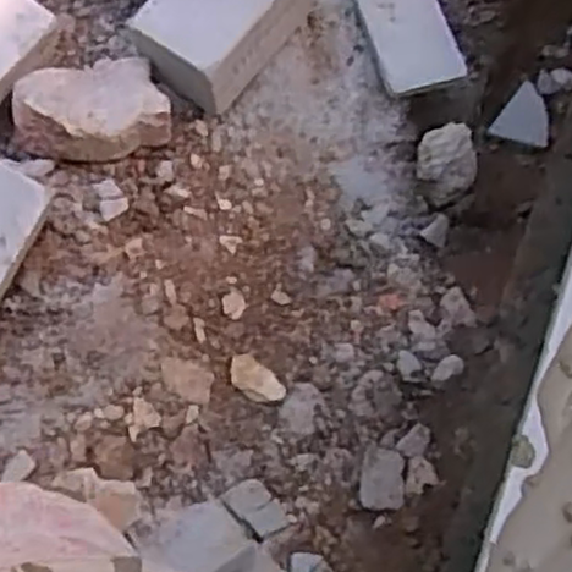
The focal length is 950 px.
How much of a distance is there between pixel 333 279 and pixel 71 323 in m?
0.33

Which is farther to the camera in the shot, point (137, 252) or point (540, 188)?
point (540, 188)

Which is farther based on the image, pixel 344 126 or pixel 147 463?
pixel 344 126

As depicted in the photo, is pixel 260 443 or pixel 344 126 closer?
pixel 260 443

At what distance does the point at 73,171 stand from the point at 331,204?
33.4cm

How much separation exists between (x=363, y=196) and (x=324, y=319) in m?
0.18

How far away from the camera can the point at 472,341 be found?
3.941ft

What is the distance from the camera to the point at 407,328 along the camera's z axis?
3.988 ft

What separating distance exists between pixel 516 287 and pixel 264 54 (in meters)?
0.45

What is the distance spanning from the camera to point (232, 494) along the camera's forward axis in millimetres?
1080

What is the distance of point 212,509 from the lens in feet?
3.50

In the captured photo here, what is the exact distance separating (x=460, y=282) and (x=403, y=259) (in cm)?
8.0

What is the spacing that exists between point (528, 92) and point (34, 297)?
31.18 inches

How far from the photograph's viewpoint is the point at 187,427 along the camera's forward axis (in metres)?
1.11

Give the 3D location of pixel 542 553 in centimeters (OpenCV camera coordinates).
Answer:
(17.4, 18.2, 65.1)

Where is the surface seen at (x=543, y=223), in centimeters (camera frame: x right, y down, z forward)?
(33.9, -8.3, 125.6)

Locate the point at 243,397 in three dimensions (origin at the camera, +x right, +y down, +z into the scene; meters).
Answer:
(-0.050, 0.132, 1.121)

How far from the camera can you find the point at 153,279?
116.4cm

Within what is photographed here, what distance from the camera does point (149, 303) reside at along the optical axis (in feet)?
3.77

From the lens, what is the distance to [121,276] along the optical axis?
115.3cm

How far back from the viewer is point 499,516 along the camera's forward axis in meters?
0.67
